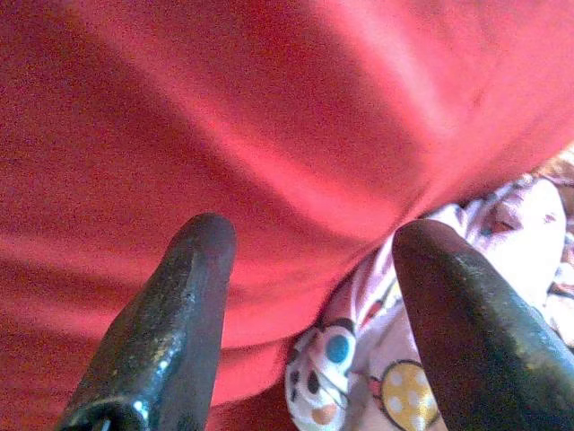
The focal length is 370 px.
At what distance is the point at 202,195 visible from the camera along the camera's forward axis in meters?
0.116

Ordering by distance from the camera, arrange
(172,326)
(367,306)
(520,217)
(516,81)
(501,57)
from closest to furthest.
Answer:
(172,326) → (501,57) → (516,81) → (367,306) → (520,217)

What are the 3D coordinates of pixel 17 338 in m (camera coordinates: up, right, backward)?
(-0.042, -0.091, -0.122)

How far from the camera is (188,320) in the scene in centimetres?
6.2

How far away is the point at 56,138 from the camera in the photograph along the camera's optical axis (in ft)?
0.271

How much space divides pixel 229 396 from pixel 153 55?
0.287 m

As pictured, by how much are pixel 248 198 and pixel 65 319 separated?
76 mm

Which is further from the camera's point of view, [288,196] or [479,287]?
[288,196]

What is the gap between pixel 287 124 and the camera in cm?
11.0

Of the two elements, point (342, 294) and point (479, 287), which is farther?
point (342, 294)

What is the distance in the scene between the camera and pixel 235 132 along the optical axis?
103 millimetres

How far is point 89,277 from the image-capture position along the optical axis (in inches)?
4.60

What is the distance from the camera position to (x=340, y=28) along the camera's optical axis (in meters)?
0.092

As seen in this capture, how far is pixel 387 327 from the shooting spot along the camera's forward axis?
400 mm

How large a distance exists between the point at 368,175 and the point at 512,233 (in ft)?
1.333

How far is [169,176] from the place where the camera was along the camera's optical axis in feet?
0.341

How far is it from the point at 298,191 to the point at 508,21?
11.5cm

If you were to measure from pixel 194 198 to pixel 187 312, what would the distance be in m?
0.058

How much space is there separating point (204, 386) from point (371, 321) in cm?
35.2

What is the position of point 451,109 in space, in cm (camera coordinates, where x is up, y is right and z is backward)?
(4.8, 7.6, -16.4)

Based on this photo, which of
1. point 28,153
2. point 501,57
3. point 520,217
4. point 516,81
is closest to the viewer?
point 28,153

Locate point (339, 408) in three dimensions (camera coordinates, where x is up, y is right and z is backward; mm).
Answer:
(-203, 56, -373)
